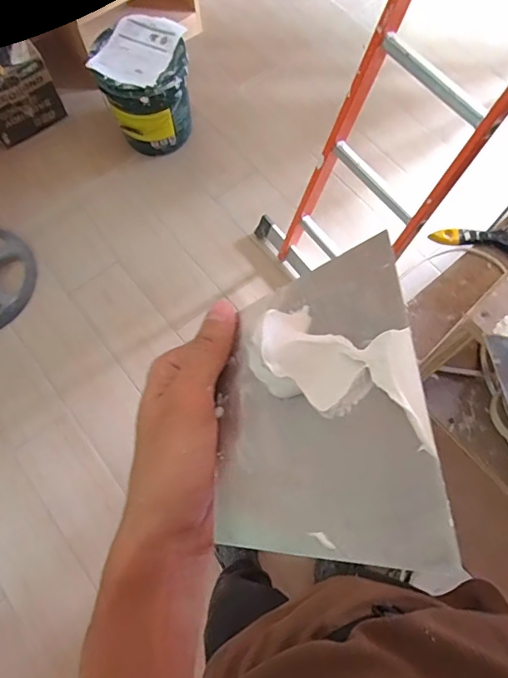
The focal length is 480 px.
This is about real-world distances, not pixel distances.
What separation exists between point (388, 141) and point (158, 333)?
1.149m

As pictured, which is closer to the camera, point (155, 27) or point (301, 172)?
point (155, 27)

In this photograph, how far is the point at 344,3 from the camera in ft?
6.194

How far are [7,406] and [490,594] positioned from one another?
4.296ft

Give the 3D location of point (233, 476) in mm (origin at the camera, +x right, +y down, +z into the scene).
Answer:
(-9, 62, 215)

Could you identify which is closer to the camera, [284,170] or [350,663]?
[350,663]

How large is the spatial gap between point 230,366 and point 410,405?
95 millimetres

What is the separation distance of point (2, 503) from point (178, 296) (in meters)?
0.766

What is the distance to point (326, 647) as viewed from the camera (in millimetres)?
354

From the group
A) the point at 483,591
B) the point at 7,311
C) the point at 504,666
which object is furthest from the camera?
the point at 7,311

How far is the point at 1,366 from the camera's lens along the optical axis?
1.459 m

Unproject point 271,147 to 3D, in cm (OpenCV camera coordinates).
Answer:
(6.4, -68.4, 170.6)

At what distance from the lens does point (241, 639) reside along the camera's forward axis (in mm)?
437

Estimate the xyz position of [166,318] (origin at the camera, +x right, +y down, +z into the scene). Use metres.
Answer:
(-0.273, -0.063, 1.482)

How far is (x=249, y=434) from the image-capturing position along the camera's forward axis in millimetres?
221

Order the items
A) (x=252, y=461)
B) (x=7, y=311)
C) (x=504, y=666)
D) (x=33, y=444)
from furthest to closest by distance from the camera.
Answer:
(x=7, y=311), (x=33, y=444), (x=504, y=666), (x=252, y=461)

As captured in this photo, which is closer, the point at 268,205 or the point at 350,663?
the point at 350,663

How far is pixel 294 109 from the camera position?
5.497 feet

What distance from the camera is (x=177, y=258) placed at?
1.580 m

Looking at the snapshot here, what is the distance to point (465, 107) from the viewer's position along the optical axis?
93.0cm

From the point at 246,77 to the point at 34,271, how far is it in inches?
42.23

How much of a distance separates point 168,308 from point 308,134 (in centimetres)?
80.5

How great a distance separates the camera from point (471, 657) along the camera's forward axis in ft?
0.965
